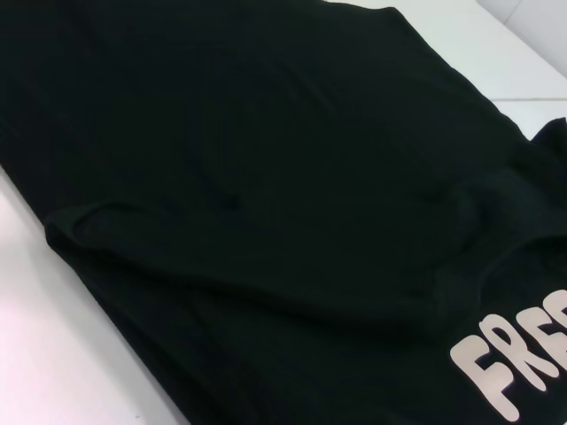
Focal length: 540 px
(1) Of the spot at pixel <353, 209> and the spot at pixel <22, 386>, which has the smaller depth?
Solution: the spot at pixel <22, 386>
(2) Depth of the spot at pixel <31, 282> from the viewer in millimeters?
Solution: 229 mm
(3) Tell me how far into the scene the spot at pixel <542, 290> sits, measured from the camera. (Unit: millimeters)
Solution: 363 mm
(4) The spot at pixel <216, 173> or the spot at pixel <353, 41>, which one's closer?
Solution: the spot at pixel <216, 173>
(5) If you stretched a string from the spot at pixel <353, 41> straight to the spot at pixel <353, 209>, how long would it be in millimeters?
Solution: 266 mm
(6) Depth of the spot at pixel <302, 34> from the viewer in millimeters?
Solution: 507 mm
